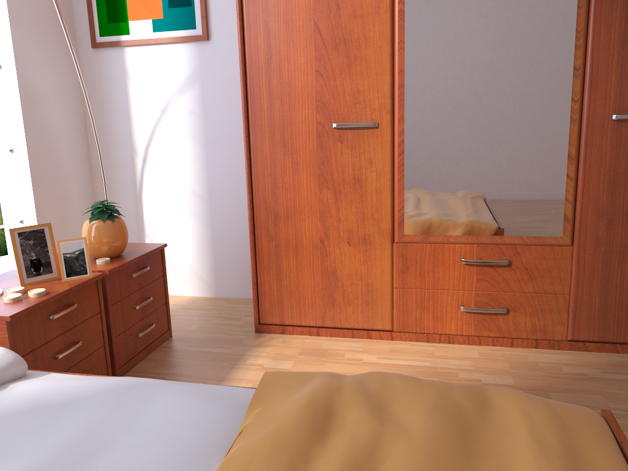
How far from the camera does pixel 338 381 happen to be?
4.07ft

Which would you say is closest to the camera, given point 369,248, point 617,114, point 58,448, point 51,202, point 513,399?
point 58,448

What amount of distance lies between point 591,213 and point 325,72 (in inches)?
45.1

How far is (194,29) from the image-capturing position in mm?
2682

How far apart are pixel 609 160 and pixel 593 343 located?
711 mm

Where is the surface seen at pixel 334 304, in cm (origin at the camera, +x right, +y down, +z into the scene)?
(9, 30, 234)

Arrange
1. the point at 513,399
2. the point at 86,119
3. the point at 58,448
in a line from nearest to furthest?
1. the point at 58,448
2. the point at 513,399
3. the point at 86,119

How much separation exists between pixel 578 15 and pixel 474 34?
1.16 ft

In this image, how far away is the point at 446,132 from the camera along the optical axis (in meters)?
2.09

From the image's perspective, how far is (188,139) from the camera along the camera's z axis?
9.25 ft

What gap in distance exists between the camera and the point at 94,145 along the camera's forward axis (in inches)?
116

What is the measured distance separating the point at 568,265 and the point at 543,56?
2.59ft

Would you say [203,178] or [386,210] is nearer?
[386,210]

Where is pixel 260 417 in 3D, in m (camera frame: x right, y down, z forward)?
(-0.11, 0.37, 1.10)

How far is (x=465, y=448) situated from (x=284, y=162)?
149 cm

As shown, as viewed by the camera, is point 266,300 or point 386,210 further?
point 266,300

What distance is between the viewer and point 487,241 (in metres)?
2.14

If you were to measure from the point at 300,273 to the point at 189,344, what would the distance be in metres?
0.57

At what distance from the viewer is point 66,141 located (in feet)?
9.10

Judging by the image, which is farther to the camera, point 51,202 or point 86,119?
point 86,119

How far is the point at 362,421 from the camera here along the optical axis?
107 cm

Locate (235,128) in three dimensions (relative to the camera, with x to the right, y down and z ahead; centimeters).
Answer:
(-40, -54, 275)

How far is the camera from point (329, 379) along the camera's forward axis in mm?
1237
